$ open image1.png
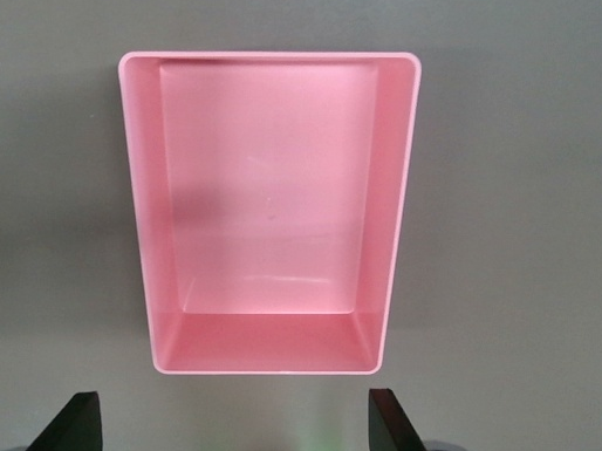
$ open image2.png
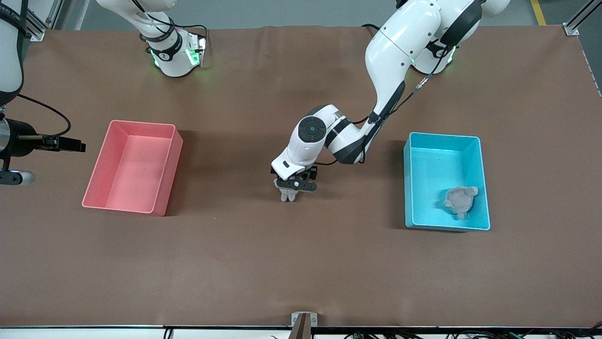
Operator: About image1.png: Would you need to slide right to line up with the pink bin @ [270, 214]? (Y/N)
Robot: Y
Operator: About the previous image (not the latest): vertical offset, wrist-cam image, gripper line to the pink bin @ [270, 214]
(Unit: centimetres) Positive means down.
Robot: -3.9
